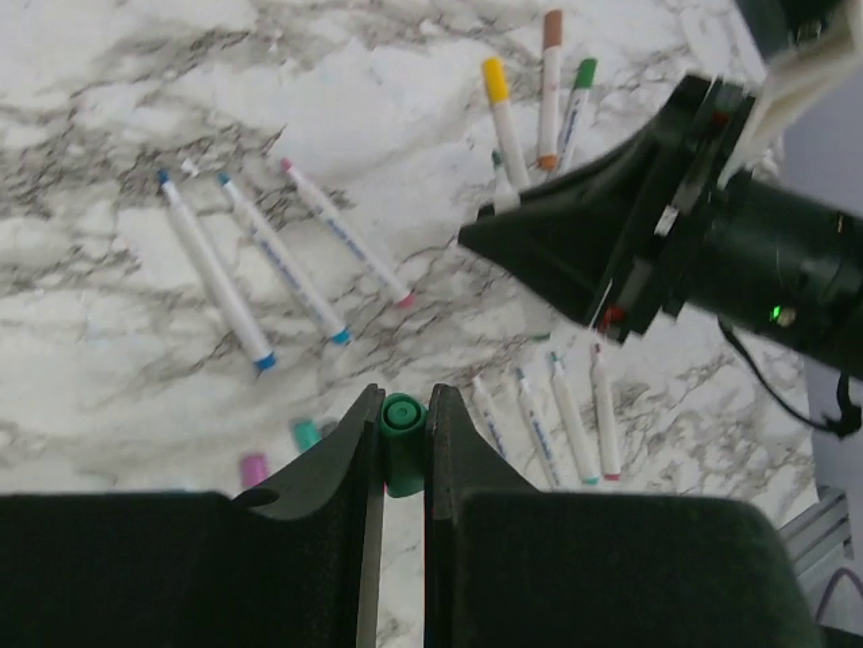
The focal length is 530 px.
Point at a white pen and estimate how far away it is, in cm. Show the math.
Position in the image: (193, 236)
Opposite edges: (158, 175), (267, 367)
Apparent size = √((267 - 158)² + (367 - 175)²) = 221 px
Real size ≈ 11.0 cm
Distance = focal length · real size / apparent size = 530 · 11.0 / 221 = 26.4 cm
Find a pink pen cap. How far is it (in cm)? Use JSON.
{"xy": [252, 465], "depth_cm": 28.1}
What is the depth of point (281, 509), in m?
0.067
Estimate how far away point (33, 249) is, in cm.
23.6
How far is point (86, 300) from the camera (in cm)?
24.7
